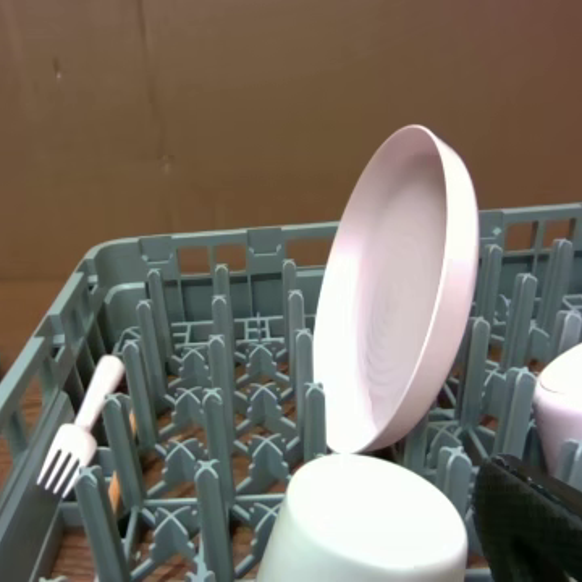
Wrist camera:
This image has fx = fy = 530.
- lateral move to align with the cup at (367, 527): Right by 4.2 centimetres.
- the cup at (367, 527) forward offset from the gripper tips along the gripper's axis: 4.1 centimetres.
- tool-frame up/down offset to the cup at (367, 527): Down by 5.9 centimetres.
